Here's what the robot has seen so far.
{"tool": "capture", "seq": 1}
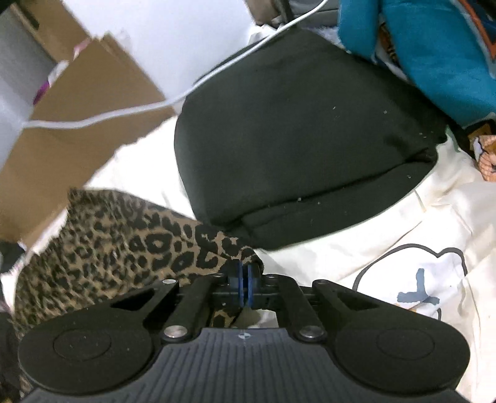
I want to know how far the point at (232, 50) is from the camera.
The distance from the camera to the point at (232, 50) is 0.321 m.

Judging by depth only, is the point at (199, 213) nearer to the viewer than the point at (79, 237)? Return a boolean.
true

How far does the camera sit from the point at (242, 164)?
The photo places the point at (242, 164) at a depth of 0.209 m.

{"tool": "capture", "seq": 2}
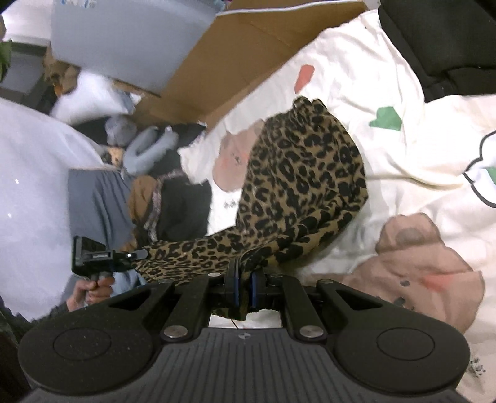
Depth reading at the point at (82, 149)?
The z-distance from the camera to the point at (82, 149) is 0.824 m.

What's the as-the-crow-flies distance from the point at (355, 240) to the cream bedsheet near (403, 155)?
The estimated distance from the cream bedsheet near (403, 155) to the point at (355, 240) is 0.121 m.

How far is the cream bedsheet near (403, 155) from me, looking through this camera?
The camera is separated from the cream bedsheet near (403, 155) by 0.225 m.

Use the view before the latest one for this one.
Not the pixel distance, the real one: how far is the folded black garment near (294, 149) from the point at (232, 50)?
As the crow flies, the folded black garment near (294, 149) to the point at (232, 50) is 0.261 m.

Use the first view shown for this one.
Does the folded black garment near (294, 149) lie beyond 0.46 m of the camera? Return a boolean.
false

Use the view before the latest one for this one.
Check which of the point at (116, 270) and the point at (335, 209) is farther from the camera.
Of the point at (116, 270) and the point at (335, 209), the more distant from the viewpoint is the point at (116, 270).

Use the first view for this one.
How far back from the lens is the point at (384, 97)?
Relative to the camera, the point at (384, 97) sits at a depth of 0.182 m.

